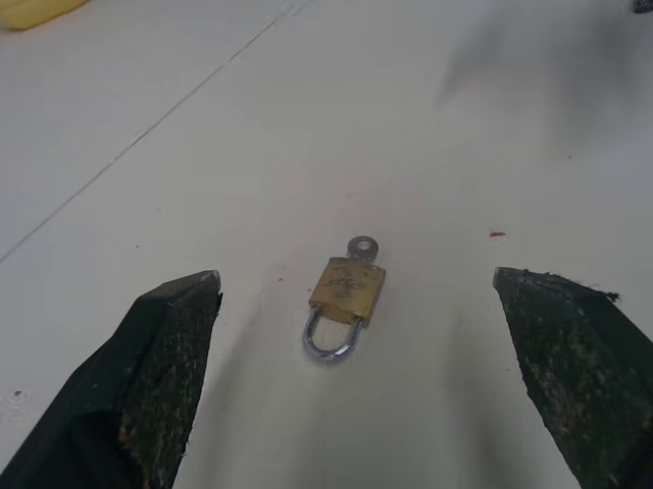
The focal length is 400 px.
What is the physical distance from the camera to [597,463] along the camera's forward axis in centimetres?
6.5

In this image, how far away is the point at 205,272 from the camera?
0.327 feet

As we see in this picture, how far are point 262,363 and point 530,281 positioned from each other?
0.097m

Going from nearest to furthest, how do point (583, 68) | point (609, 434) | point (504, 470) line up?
point (609, 434) → point (504, 470) → point (583, 68)

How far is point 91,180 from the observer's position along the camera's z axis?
23.7 cm

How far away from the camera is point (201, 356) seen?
0.089 meters

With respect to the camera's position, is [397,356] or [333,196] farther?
[333,196]

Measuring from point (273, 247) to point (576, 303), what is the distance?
12.9cm

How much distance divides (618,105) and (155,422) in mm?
253

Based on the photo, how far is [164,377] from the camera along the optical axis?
0.069 m

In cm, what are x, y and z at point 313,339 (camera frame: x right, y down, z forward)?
(-0.4, 3.5, 14.9)

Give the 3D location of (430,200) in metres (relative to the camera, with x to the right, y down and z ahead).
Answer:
(0.049, -0.022, 0.184)

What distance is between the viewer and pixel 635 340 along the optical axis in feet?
0.206

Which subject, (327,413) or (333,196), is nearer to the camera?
(327,413)

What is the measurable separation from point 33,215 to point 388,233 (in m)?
0.202

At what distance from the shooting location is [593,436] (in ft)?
0.216

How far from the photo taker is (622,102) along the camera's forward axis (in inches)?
8.15

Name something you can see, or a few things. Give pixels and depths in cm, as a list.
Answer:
- key (362, 246): 17.3 cm
